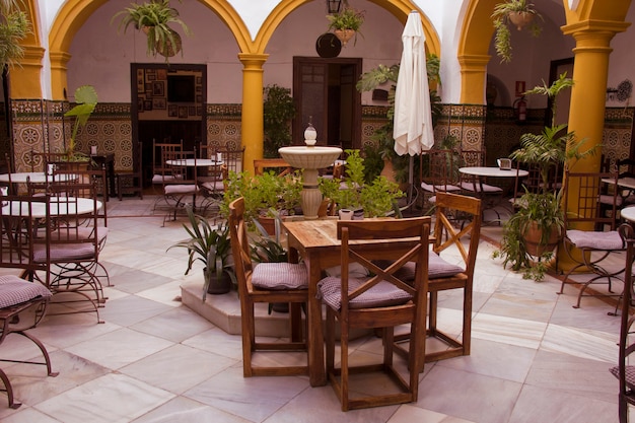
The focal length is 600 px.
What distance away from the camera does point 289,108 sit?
1092 centimetres

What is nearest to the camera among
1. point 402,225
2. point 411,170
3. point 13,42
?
point 402,225

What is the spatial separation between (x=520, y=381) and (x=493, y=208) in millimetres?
6051

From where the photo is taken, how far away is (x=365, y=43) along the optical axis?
1112 centimetres

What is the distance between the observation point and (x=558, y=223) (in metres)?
5.61

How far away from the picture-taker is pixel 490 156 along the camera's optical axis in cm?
1125

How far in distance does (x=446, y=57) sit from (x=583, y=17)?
3711mm

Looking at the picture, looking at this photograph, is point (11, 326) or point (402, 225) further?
point (11, 326)

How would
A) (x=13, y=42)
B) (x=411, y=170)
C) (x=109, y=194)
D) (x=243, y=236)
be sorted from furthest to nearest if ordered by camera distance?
(x=109, y=194)
(x=411, y=170)
(x=13, y=42)
(x=243, y=236)

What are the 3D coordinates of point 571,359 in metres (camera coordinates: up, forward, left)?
(-0.95, 3.83, -1.63)

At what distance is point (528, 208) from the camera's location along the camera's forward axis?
18.9 ft

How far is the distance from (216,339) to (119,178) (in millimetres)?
6571

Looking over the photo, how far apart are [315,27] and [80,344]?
8.36 metres

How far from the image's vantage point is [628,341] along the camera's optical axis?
4.11 meters

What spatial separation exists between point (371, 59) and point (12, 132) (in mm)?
6208

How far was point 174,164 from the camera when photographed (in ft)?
28.0

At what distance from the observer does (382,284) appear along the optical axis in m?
3.40

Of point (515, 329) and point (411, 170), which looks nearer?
point (515, 329)

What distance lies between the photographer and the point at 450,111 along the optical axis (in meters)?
8.99

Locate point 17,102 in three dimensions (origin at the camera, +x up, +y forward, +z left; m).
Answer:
(1.49, 8.23, 4.12)

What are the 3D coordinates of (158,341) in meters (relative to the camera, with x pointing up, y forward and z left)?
(-0.88, 4.06, 1.08)

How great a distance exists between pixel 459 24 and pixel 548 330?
18.3 feet
